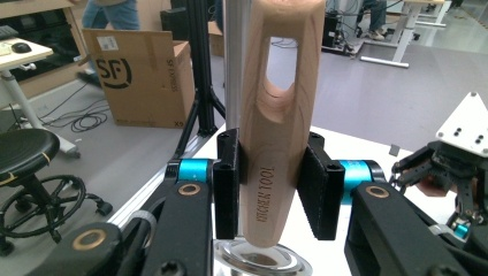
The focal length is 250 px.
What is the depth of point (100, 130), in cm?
172.0
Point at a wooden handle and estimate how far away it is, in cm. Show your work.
Location: (276, 109)
Opposite edges: (241, 118), (310, 125)
Apparent size = √((310 - 241)² + (125 - 118)²) = 69 px
True size ≈ 2.3 cm
Depth = focal length × true size / apparent size = 250 × 2.3 / 69 = 8.3 cm
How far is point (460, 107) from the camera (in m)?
0.315
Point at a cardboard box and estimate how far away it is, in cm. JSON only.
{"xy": [143, 66], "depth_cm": 149.2}
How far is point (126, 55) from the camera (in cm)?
145.8
